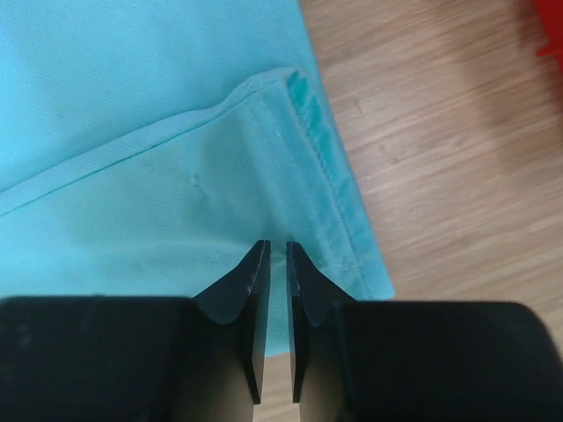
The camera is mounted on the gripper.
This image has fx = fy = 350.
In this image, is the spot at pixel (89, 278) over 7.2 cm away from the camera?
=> yes
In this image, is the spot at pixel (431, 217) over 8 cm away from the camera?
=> yes
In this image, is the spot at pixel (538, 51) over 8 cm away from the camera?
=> yes
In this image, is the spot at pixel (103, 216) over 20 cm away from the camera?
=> no
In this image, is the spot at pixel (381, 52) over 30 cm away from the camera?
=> no
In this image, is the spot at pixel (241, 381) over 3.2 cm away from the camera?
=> yes
